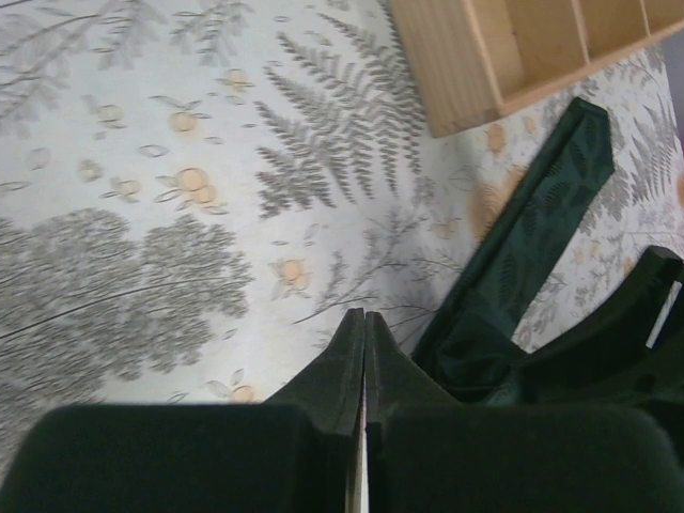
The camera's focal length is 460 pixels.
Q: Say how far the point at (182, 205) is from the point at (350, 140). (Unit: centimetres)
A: 9.4
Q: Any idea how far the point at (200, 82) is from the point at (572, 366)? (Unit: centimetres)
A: 21.4
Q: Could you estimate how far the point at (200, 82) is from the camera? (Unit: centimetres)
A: 20.0
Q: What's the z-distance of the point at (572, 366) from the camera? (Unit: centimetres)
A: 21.5
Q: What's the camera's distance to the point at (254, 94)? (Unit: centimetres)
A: 21.4
